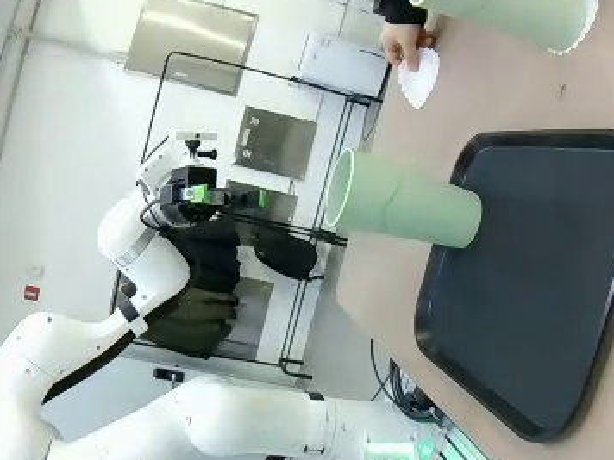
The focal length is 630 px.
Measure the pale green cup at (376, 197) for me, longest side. 16.8 cm
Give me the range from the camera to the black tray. 57.6 cm
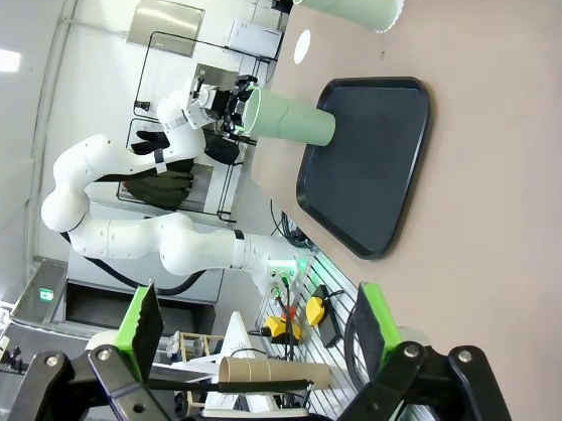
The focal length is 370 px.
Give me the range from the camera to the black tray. 57.7 cm
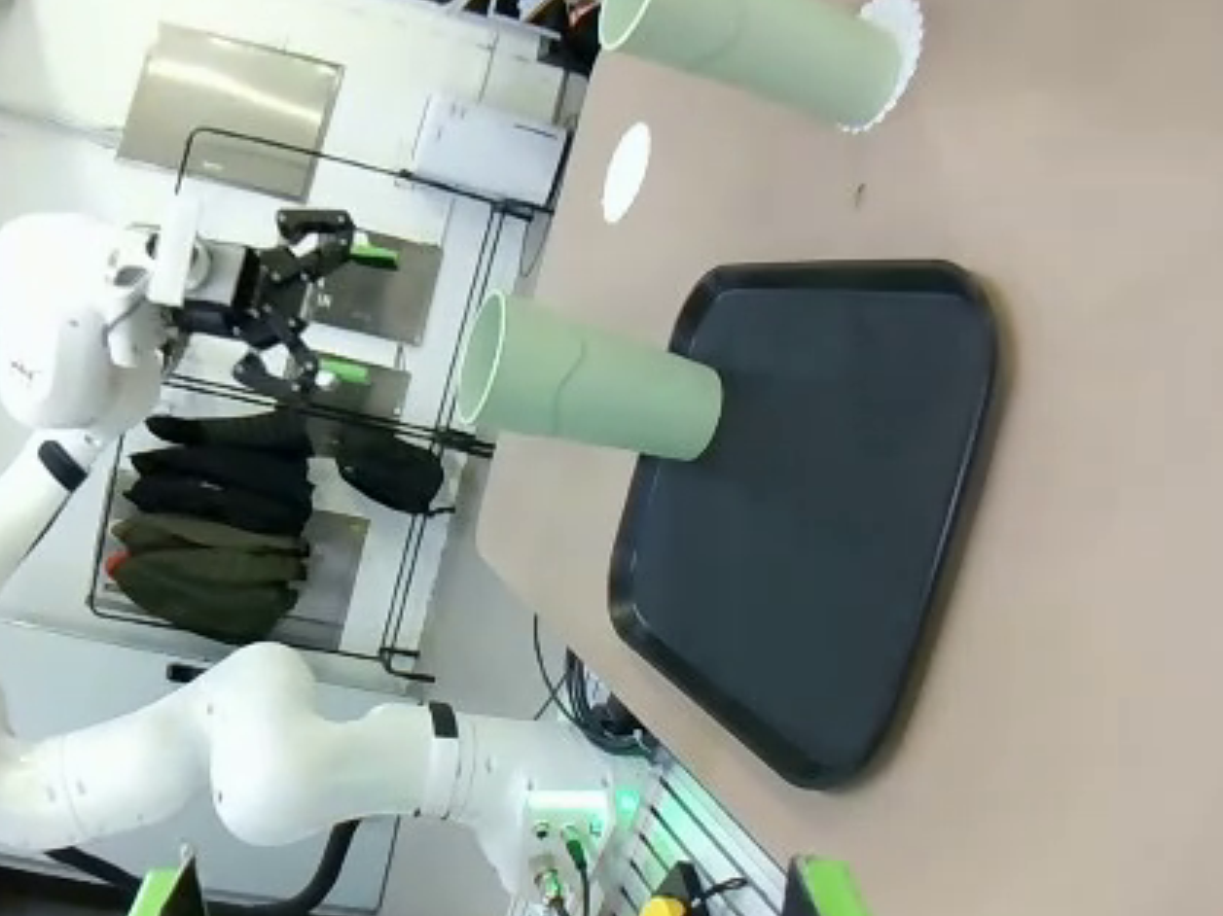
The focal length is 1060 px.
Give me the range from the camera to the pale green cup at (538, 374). 62.2 cm
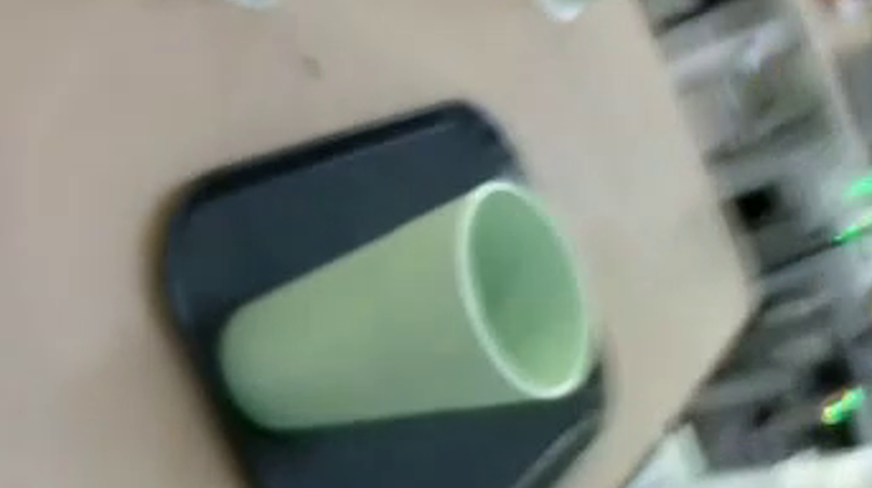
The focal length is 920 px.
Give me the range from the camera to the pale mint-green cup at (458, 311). 32.3 cm
